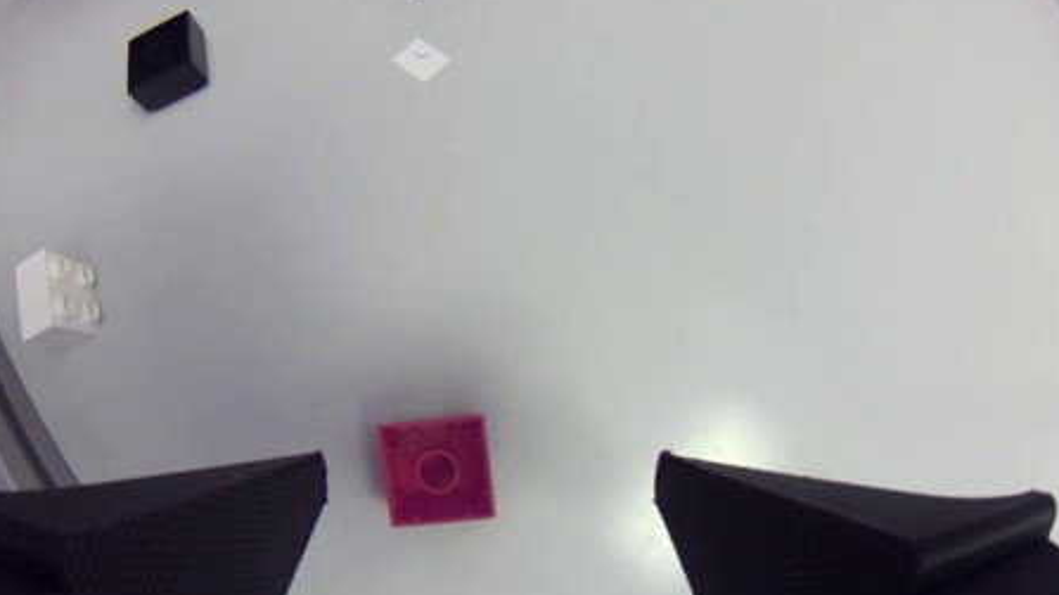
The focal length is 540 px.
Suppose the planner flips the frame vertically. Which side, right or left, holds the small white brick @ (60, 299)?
Left.

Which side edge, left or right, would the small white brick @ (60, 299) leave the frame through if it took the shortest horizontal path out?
Left.

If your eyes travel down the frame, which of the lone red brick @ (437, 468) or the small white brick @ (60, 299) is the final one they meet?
The lone red brick.

